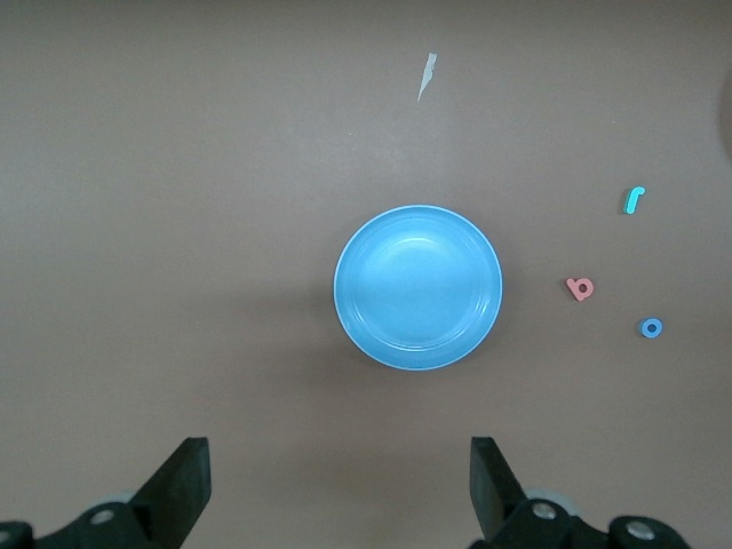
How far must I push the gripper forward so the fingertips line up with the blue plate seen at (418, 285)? Roughly 37.9cm.
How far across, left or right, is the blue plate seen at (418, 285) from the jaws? Right 6.9cm.
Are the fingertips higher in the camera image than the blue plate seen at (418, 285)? No.
